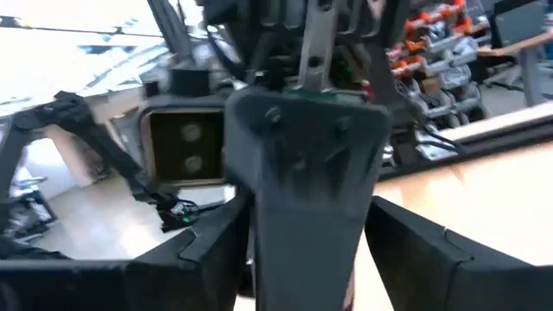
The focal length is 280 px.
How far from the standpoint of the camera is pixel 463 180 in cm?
45.1

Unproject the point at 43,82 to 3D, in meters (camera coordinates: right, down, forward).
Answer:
(-2.961, -0.945, 3.498)

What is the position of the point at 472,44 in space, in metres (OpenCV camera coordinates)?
(1.228, -0.713, 1.749)

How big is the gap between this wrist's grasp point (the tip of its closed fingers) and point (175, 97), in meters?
0.08

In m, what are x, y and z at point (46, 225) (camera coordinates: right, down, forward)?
(-3.469, 1.029, 4.144)

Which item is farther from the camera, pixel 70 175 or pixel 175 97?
pixel 70 175

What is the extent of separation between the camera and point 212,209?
73.7 centimetres

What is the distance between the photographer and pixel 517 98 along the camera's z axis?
8.176ft

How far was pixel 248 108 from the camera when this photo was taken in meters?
0.09

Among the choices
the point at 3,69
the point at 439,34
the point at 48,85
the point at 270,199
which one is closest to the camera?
the point at 270,199

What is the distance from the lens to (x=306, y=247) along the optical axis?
0.07m

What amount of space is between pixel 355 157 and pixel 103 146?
74.6 centimetres

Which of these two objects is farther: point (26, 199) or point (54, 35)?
point (26, 199)

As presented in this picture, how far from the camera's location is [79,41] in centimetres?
341.2

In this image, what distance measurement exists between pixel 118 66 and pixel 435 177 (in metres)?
4.15

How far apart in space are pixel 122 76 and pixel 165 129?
425.1 cm

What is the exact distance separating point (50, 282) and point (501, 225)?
1.420 feet

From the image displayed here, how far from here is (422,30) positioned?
180.2cm

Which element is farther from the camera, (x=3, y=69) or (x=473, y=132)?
(x=3, y=69)

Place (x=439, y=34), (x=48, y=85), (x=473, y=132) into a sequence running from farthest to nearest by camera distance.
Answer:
1. (x=48, y=85)
2. (x=439, y=34)
3. (x=473, y=132)

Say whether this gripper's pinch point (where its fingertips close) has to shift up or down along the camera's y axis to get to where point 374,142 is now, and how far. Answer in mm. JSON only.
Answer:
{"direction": "up", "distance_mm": 23}

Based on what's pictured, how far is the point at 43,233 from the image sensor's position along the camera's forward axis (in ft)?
13.53

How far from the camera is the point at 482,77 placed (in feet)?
9.73

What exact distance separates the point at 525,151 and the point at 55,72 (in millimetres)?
4531

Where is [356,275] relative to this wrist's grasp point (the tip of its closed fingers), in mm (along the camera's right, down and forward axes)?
(89, 131, 244)

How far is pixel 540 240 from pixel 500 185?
127 mm

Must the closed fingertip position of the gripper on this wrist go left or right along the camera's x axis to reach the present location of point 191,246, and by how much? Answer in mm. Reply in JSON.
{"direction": "left", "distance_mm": 31}
